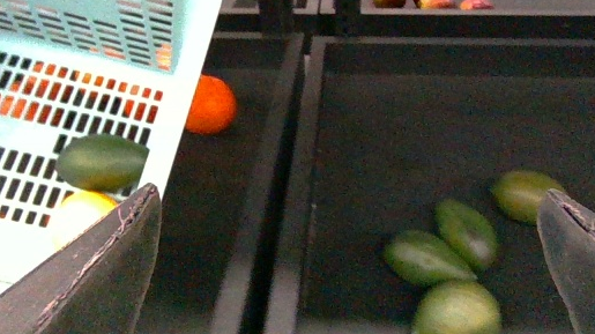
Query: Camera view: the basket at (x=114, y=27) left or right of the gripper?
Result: From what I can see, left.
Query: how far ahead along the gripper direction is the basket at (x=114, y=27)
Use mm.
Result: 358 mm more.
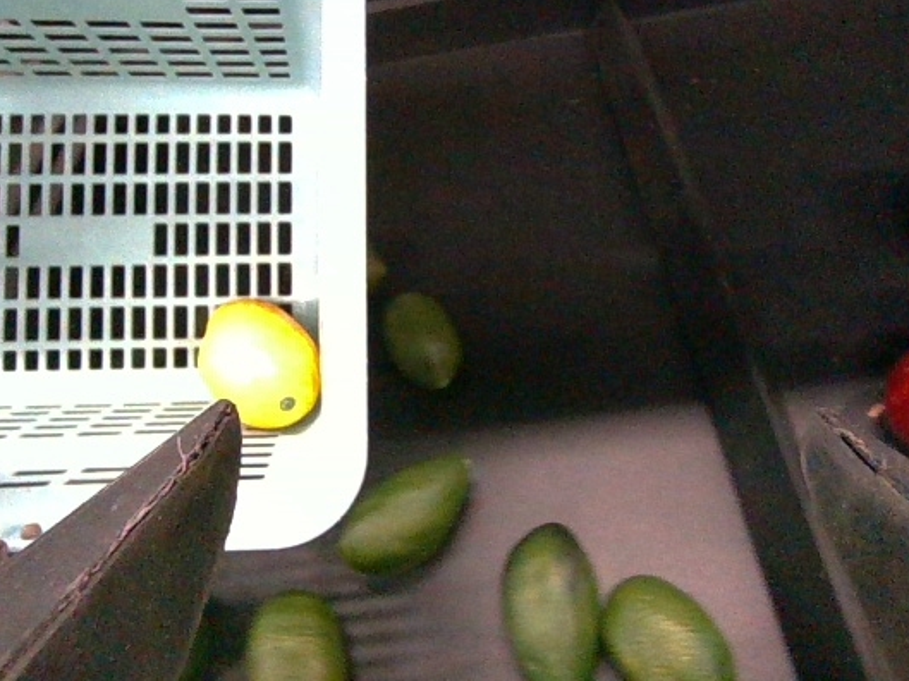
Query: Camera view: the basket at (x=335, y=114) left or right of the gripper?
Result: From what I can see, left.
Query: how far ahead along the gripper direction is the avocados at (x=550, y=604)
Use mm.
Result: 172 mm more.
